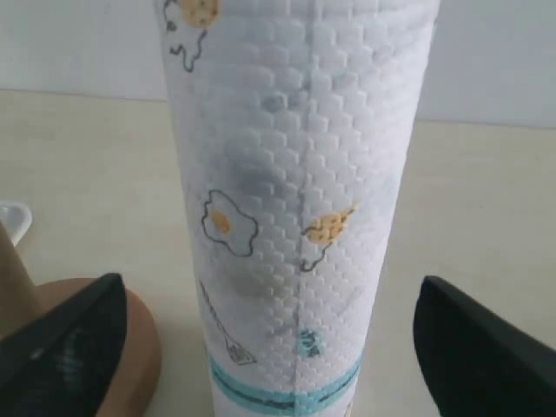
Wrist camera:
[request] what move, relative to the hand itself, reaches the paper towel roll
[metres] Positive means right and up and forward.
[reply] 0.005, 0.058, 0.003
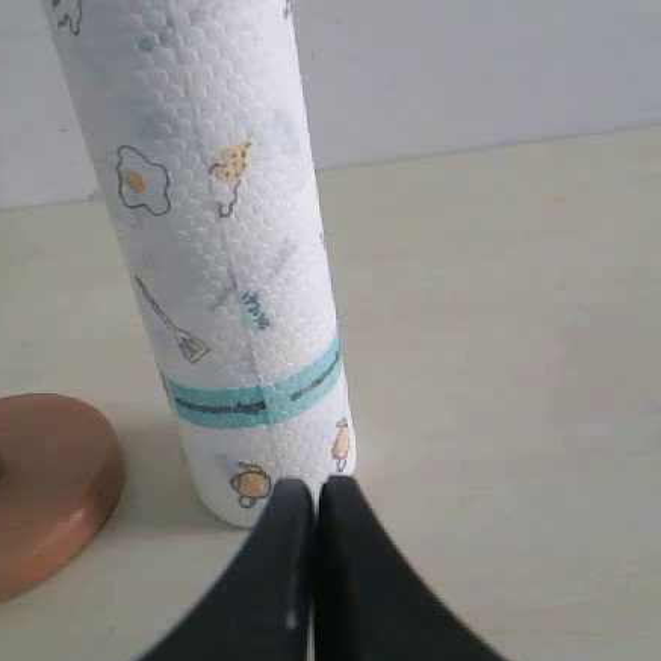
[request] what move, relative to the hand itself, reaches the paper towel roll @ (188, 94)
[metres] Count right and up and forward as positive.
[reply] -0.040, 0.059, 0.147
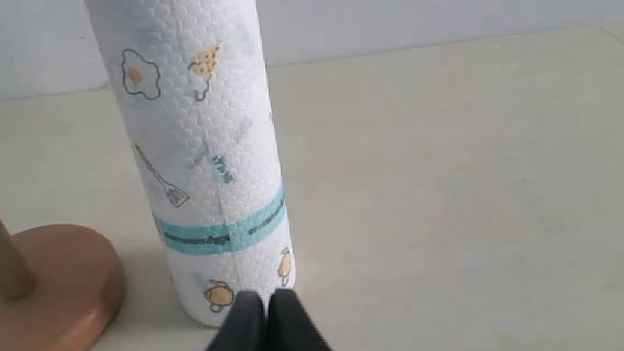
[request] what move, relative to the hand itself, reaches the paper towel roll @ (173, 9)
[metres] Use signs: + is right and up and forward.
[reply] -0.040, 0.060, 0.146
